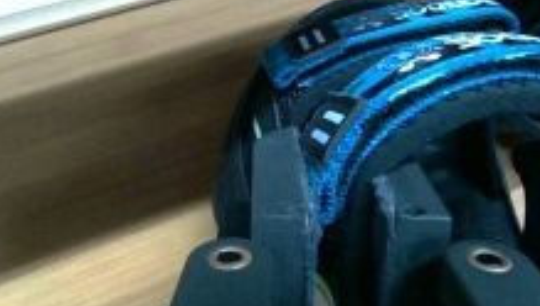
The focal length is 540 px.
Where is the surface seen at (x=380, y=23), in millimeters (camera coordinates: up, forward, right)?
(30, 122, 26)

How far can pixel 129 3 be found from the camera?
0.942ft

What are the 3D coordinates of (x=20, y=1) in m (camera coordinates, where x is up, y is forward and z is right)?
(0.087, 0.307, -0.143)

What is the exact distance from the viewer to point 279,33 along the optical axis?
266 mm

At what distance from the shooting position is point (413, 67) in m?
0.088

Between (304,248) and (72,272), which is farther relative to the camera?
(72,272)

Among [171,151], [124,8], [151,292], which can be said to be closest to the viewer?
[151,292]

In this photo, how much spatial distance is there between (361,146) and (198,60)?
0.594 feet

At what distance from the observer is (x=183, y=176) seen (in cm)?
20.3

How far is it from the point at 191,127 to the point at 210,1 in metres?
0.100

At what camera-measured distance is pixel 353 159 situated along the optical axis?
0.084 metres

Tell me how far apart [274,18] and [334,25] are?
0.502 feet

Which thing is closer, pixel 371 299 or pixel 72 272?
pixel 371 299

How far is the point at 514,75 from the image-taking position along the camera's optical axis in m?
0.085

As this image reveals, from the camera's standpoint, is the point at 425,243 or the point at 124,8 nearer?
the point at 425,243

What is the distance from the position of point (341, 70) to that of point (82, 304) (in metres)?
0.111

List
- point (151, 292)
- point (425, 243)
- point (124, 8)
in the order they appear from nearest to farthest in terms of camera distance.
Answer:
1. point (425, 243)
2. point (151, 292)
3. point (124, 8)

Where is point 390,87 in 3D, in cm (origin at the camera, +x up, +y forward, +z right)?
(1.1, 8.7, 2.0)

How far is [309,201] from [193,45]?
0.198 meters

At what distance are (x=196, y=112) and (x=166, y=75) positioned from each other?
3.1cm

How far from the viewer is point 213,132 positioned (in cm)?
21.9

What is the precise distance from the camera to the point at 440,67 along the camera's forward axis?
8.6cm

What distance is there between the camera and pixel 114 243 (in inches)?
7.21
